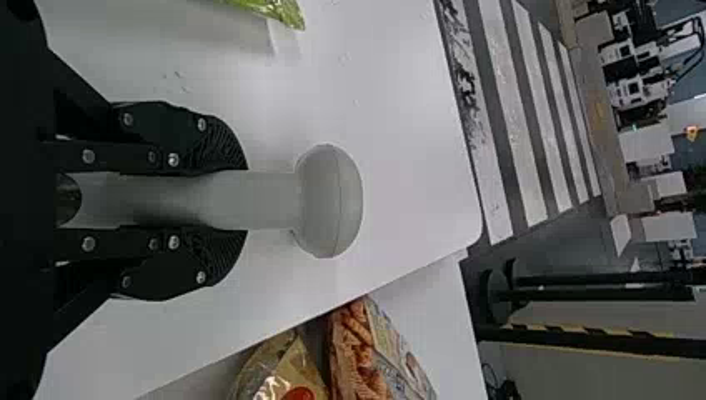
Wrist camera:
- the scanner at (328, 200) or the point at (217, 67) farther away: point at (217, 67)
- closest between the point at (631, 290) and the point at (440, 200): point at (440, 200)
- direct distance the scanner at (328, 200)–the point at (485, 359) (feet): 7
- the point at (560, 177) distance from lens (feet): 12
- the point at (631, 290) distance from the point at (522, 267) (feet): 3
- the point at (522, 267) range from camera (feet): 8
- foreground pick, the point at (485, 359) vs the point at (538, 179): point at (485, 359)
